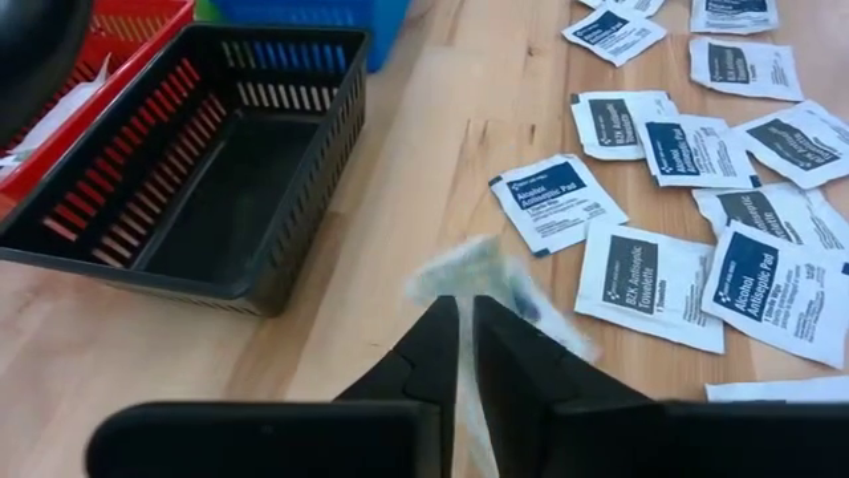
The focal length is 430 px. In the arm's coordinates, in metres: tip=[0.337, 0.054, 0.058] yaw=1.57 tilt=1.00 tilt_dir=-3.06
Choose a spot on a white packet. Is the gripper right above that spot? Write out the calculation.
White packet: pixel (549, 193)
Where the gripper would land: (479, 397)
Offset right in the image ≈ 0.042 m
Offset up in the image ≈ 0.096 m
Image right, in the arm's axes = (cos(yaw), sin(yaw)) = (cos(1.57), sin(1.57)) = (0.001, 1.000)
Image up, in the arm's axes = (-sin(yaw), cos(yaw)) = (-1.000, 0.001)
Move = offset right × image right + offset up × image up = 0.042 × (0.001, 1.000) + 0.096 × (-1.000, 0.001) = (-0.096, 0.042) m
Target = tip + move = (0.337, 0.054) + (-0.096, 0.042) = (0.241, 0.096) m
Distance to move = √((-0.096)² + 0.042²) = 0.105 m
Lined up (within 0.02 m)? 0.105 ≥ 0.02, so no
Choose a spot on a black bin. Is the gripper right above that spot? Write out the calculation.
Black bin: pixel (175, 207)
Where the gripper would land: (479, 397)
Offset right in the image ≈ -0.153 m
Offset up in the image ≈ 0.101 m
Image right, in the arm's axes = (cos(yaw), sin(yaw)) = (cos(1.57), sin(1.57)) = (0.001, 1.000)
Image up, in the arm's axes = (-sin(yaw), cos(yaw)) = (-1.000, 0.001)
Move = offset right × image right + offset up × image up = -0.153 × (0.001, 1.000) + 0.101 × (-1.000, 0.001) = (-0.101, -0.153) m
Target = tip + move = (0.337, 0.054) + (-0.101, -0.153) = (0.236, -0.099) m
Distance to move = √((-0.101)² + (-0.153)²) = 0.183 m
Lined up (within 0.02 m)? 0.183 ≥ 0.02, so no
